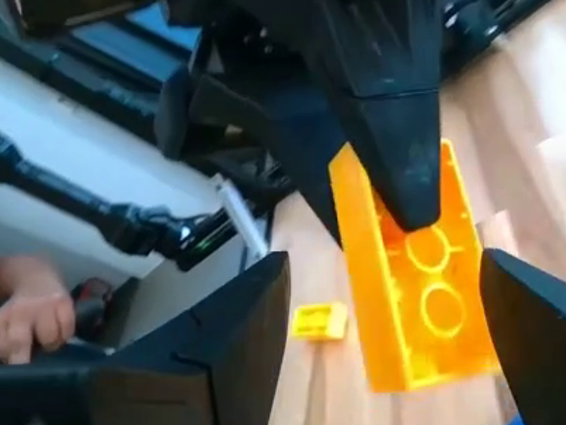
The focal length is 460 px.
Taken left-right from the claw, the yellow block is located four centimetres to the left.
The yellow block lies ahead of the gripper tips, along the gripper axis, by thirty-one centimetres.
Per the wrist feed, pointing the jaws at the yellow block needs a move down.
